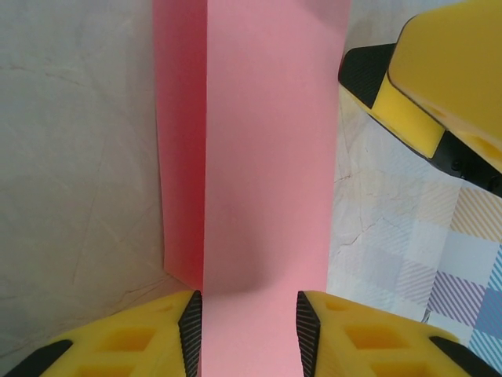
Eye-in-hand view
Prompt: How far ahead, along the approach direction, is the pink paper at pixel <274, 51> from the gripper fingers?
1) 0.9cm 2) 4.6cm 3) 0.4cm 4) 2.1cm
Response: 2

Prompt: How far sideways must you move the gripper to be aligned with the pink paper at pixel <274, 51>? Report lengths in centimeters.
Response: Right: 0.9cm.

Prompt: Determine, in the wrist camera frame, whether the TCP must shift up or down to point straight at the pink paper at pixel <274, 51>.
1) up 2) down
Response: 1

